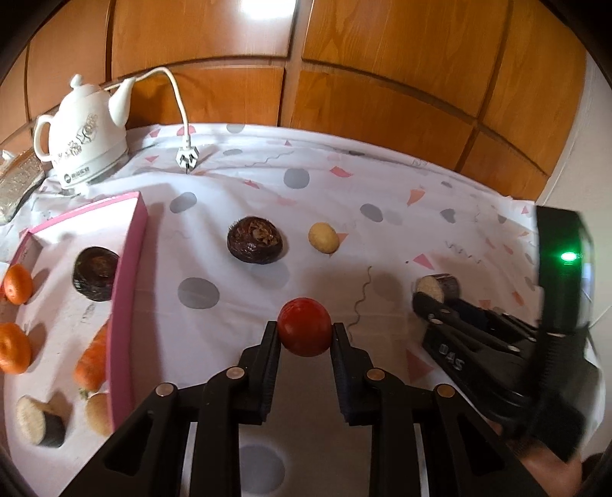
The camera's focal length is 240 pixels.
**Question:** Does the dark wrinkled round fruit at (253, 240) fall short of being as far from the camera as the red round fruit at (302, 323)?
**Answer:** no

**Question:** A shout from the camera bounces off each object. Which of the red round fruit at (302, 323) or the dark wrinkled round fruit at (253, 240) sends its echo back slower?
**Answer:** the dark wrinkled round fruit

